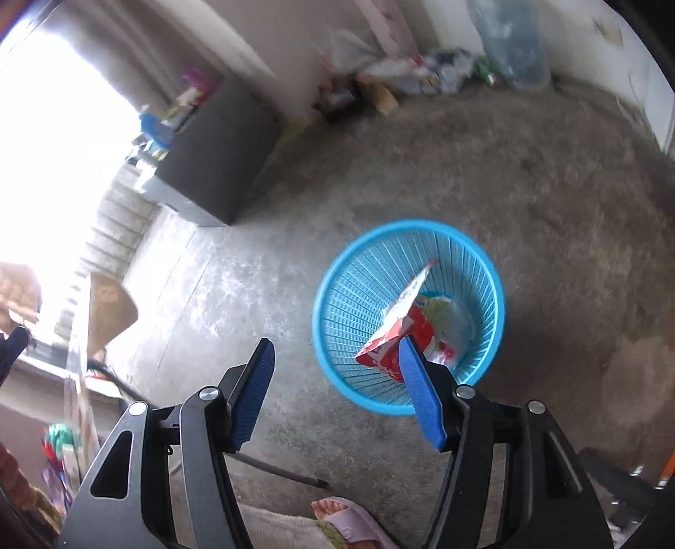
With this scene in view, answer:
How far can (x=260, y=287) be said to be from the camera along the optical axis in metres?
0.777

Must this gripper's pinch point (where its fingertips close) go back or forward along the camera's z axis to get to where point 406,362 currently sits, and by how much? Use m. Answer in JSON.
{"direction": "back", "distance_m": 0.022}

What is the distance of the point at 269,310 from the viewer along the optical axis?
720mm

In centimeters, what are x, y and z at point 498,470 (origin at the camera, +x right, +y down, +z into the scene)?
(29.9, 35.2, 30.7)

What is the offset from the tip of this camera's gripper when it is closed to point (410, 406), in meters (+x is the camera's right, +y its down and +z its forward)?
(0.084, 0.108, 0.131)

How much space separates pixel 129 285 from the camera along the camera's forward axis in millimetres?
1639

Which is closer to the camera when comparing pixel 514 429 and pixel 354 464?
pixel 514 429

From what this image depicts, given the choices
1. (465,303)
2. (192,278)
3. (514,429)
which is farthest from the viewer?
(192,278)

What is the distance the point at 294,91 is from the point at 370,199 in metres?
0.702

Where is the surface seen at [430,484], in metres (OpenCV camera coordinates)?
(0.182, 0.396, 0.358)

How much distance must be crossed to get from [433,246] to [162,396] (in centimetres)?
118.5

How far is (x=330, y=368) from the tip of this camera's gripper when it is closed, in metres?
0.206

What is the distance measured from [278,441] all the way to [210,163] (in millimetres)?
979

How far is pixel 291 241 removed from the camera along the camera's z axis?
779 mm

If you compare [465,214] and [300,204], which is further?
[300,204]

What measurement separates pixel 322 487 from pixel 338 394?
238 millimetres

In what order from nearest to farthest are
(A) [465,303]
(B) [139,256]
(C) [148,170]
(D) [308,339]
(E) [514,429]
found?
(E) [514,429] → (A) [465,303] → (D) [308,339] → (C) [148,170] → (B) [139,256]

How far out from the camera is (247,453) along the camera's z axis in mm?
576

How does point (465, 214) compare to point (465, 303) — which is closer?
point (465, 303)

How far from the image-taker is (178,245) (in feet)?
4.169

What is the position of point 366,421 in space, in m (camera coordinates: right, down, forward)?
(0.063, 0.293, 0.475)

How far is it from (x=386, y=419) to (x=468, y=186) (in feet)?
1.836

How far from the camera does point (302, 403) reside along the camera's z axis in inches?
22.11

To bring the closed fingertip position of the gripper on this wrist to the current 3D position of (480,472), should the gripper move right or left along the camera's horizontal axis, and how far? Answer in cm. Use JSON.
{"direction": "right", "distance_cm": 3.4}

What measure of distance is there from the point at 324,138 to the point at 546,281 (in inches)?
35.44

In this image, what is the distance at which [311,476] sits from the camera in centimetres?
47.3

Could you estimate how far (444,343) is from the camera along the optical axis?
42.5 cm
